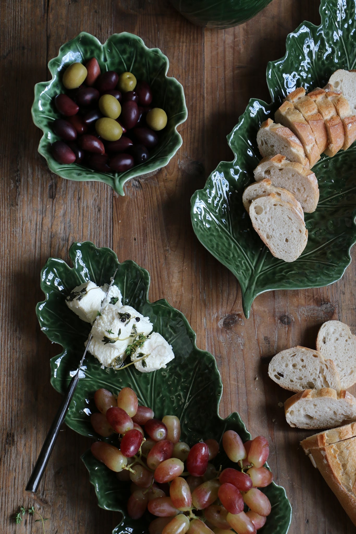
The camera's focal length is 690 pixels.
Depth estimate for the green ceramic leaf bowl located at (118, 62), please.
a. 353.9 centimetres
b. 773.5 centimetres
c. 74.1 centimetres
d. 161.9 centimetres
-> c. 74.1 centimetres
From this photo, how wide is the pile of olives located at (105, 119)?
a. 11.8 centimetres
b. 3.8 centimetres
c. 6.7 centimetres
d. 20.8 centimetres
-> a. 11.8 centimetres
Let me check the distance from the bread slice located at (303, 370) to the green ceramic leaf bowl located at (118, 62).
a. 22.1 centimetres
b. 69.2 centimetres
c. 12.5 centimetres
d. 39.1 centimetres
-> d. 39.1 centimetres
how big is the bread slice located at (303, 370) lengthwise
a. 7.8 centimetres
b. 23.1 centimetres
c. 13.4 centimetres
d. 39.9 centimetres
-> a. 7.8 centimetres
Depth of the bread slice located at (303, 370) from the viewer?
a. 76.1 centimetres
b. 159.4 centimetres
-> a. 76.1 centimetres
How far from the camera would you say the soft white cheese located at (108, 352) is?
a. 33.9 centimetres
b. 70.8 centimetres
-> b. 70.8 centimetres
